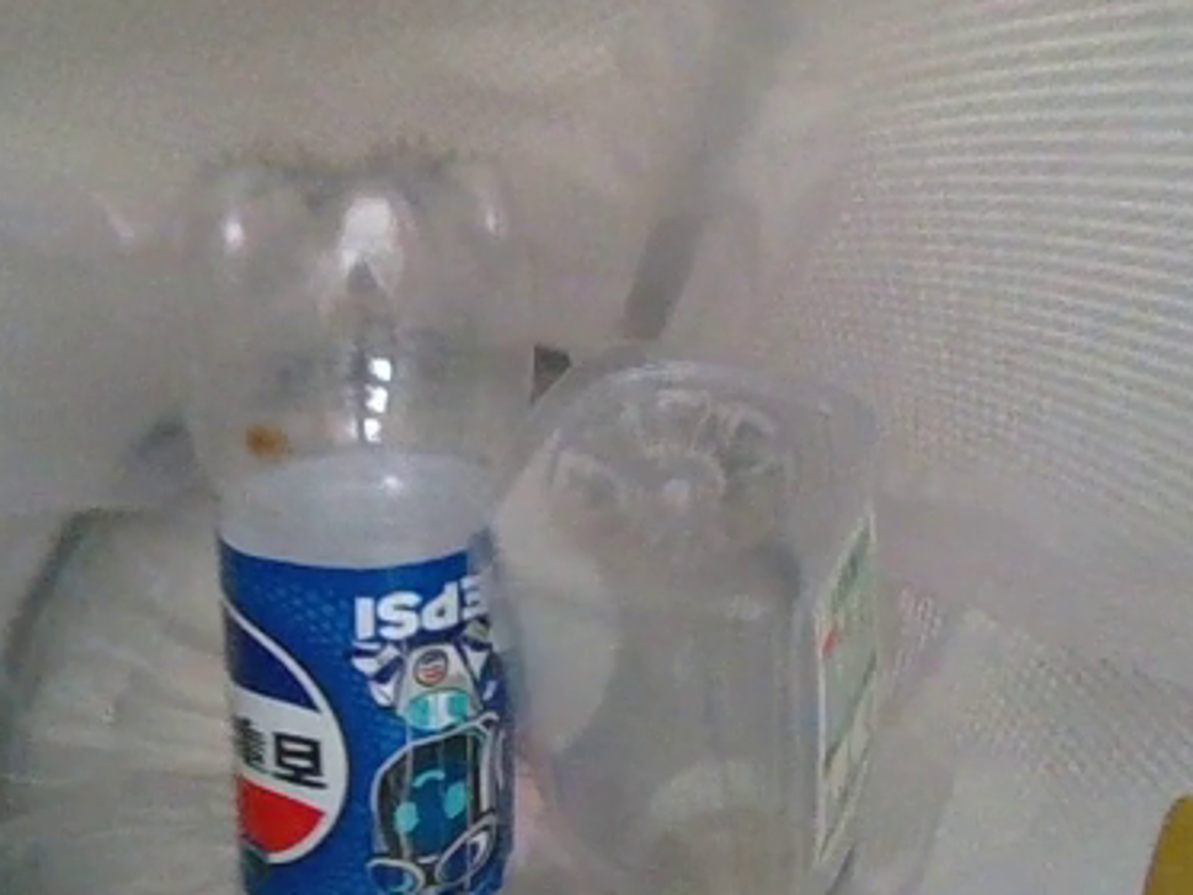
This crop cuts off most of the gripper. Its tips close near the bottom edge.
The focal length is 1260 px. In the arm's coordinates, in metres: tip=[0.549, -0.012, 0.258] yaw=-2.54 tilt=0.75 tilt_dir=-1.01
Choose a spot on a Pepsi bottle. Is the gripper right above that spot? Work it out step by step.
Pepsi bottle: pixel (369, 739)
Where the gripper would land: (489, 820)
Gap right in the picture ≈ -0.022 m
Gap up in the picture ≈ 0.014 m
Picture right, in the arm's axes = (cos(yaw), sin(yaw)) = (cos(-2.54), sin(-2.54)) = (-0.824, -0.566)
Picture up, in the arm's axes = (-sin(yaw), cos(yaw)) = (0.566, -0.824)
Move = gap right · picture right + gap up · picture up = -0.022 · (-0.824, -0.566) + 0.014 · (0.566, -0.824) = (0.026, 0.001) m
New position = tip + move = (0.549, -0.012) + (0.026, 0.001) = (0.575, -0.011) m
Distance to move = √(0.026² + 0.001²) = 0.026 m
Lined up (within 0.02 m)? 0.026 ≥ 0.02, so no
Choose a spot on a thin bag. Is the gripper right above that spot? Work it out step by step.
Thin bag: pixel (1133, 116)
Where the gripper would land: (489, 820)
Gap right in the picture ≈ 0.072 m
Gap up in the picture ≈ 0.079 m
Picture right, in the arm's axes = (cos(yaw), sin(yaw)) = (cos(-2.54), sin(-2.54)) = (-0.824, -0.566)
Picture up, in the arm's axes = (-sin(yaw), cos(yaw)) = (0.566, -0.824)
Move = gap right · picture right + gap up · picture up = 0.072 · (-0.824, -0.566) + 0.079 · (0.566, -0.824) = (-0.015, -0.106) m
New position = tip + move = (0.549, -0.012) + (-0.015, -0.106) = (0.534, -0.118) m
Distance to move = √((-0.015)² + (-0.106)²) = 0.107 m
Lined up (within 0.02 m)? 0.107 ≥ 0.02, so no
